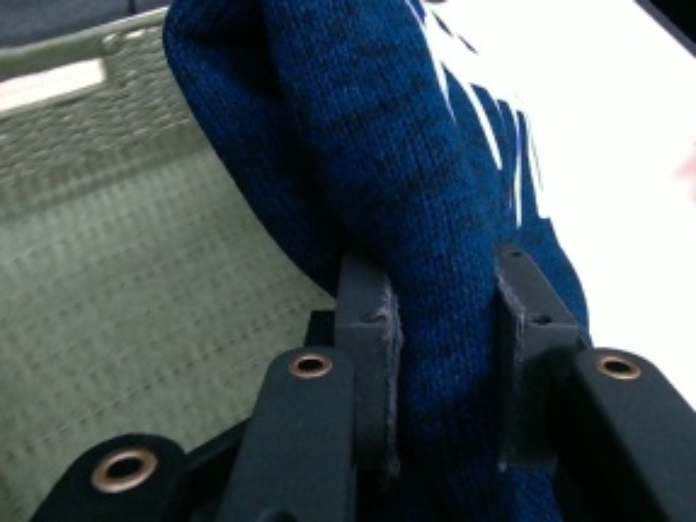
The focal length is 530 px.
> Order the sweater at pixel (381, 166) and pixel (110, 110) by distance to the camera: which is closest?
the sweater at pixel (381, 166)
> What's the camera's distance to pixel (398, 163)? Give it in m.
about 0.085 meters
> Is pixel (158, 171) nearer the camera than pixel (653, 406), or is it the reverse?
pixel (653, 406)
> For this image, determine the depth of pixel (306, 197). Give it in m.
about 0.106 meters
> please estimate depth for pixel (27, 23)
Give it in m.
about 1.341 meters
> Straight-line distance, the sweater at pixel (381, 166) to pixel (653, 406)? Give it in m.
about 0.051 meters
